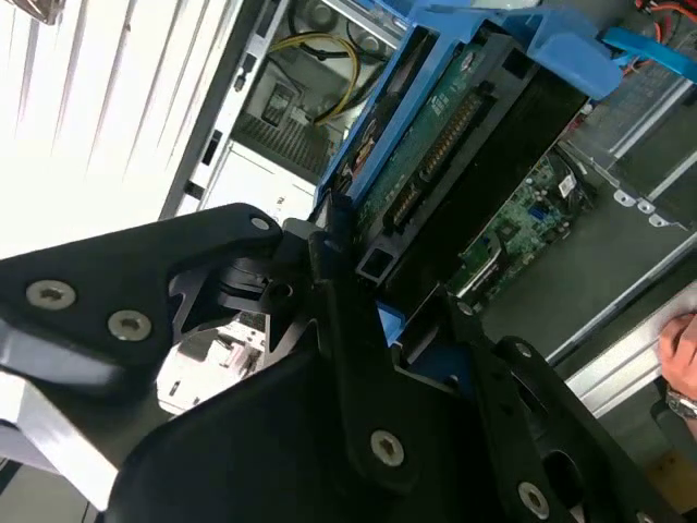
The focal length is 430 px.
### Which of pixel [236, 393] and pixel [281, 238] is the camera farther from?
pixel [281, 238]

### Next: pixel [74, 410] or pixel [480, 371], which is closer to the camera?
pixel [74, 410]

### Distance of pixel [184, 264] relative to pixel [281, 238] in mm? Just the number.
32

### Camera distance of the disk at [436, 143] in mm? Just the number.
114

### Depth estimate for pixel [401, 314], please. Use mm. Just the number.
130

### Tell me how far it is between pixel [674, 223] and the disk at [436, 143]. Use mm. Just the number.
288

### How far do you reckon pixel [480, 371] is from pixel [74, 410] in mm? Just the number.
78

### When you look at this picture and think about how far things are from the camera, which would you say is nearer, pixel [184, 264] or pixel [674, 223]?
pixel [184, 264]

